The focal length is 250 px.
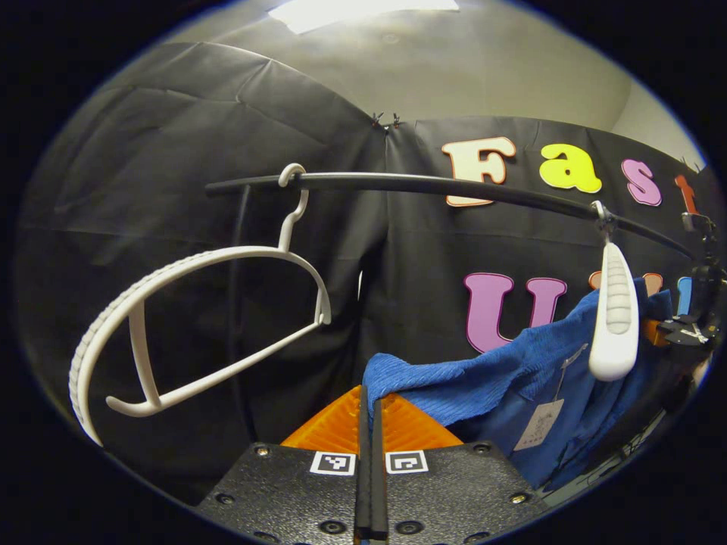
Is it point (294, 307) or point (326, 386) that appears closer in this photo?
point (294, 307)

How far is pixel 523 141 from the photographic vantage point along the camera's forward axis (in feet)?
1.980

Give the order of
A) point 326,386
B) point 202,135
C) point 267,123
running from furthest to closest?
point 326,386 > point 267,123 > point 202,135

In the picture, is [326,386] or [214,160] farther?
[326,386]

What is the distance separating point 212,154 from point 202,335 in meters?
0.406

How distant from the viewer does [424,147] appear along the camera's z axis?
83.8cm

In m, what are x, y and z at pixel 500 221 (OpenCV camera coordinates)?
(0.416, -0.179, 0.640)

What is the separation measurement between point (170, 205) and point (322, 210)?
425mm

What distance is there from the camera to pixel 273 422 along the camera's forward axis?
0.489 m

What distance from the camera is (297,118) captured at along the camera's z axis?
0.540 meters

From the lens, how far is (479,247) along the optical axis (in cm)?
66.9

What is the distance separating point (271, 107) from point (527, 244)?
2.732 feet

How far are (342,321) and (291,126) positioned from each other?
2.229ft

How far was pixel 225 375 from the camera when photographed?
0.395 feet

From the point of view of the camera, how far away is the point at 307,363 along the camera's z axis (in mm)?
611

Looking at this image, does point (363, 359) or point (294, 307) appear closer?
point (294, 307)

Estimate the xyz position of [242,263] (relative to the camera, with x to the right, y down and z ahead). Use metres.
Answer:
(-0.111, -0.009, 0.203)

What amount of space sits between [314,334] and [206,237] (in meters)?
0.406

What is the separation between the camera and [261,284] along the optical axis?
1.646 ft

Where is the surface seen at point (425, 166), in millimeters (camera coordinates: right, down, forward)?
(236, -462, 821)

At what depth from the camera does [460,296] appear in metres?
0.682

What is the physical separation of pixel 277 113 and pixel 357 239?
0.511 meters

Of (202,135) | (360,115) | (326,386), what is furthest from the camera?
(360,115)
